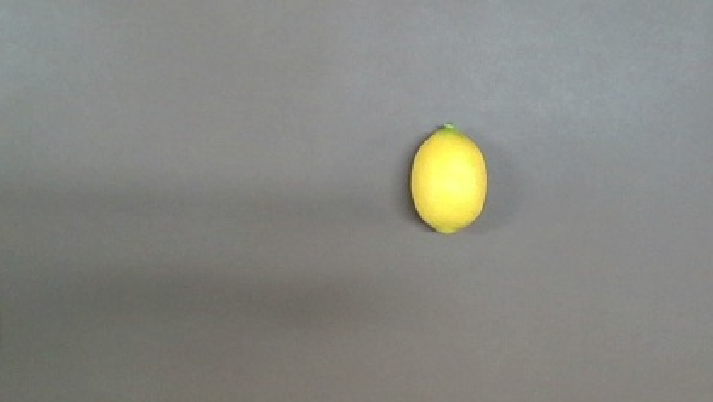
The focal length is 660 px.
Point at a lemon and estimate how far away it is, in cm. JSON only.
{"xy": [446, 167], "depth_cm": 53.6}
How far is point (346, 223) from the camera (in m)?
0.60
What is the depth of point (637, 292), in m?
0.60
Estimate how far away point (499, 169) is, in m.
0.59
